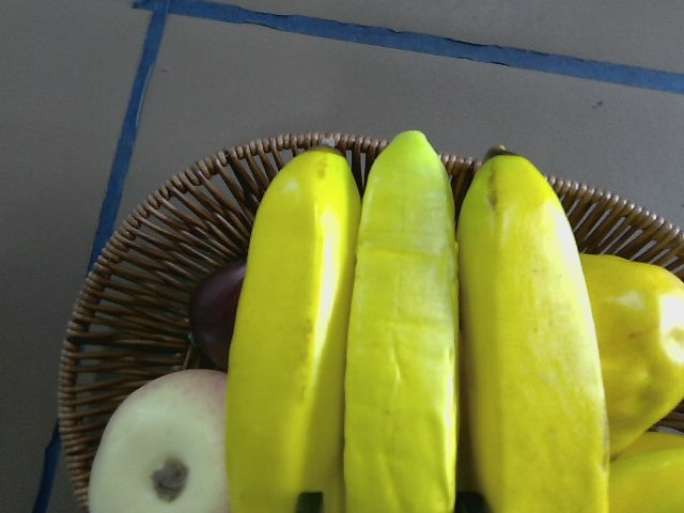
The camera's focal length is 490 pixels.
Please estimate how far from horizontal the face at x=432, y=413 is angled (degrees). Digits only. 18
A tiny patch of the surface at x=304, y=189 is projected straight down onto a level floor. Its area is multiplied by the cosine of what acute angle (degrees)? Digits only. 33
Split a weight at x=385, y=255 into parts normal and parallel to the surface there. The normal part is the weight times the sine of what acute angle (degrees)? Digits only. 64
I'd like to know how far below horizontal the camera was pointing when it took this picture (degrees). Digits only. 83
